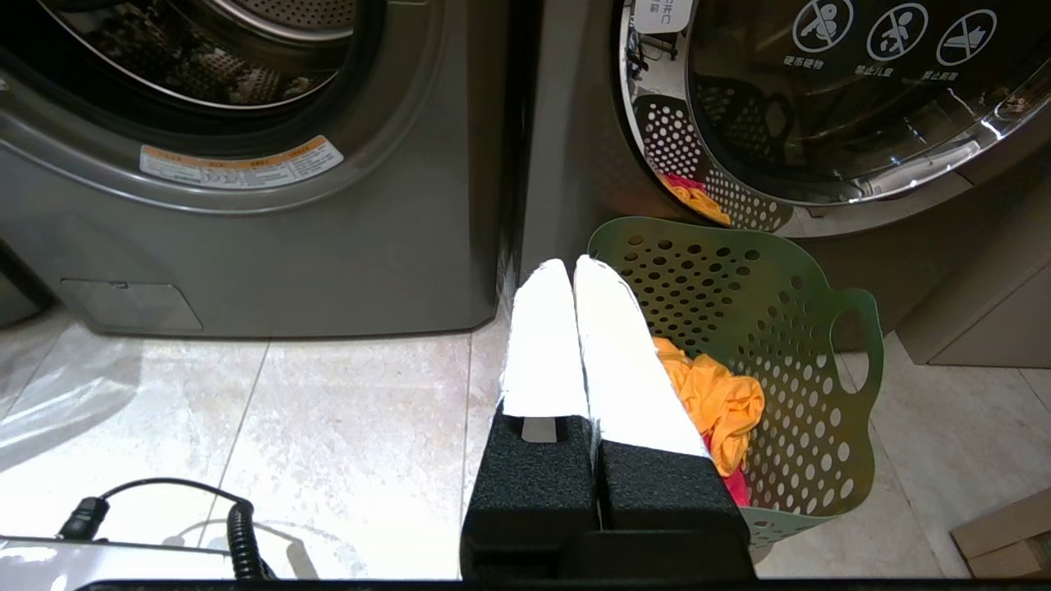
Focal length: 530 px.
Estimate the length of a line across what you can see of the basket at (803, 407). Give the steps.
Actual size: about 35.3 cm
Edge pixels: (705, 227), (857, 506)
Apparent size = sqrt((857 - 705)^2 + (506 - 227)^2) = 318 px
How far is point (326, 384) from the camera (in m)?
0.84
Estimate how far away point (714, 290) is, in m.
0.76
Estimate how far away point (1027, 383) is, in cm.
94.1
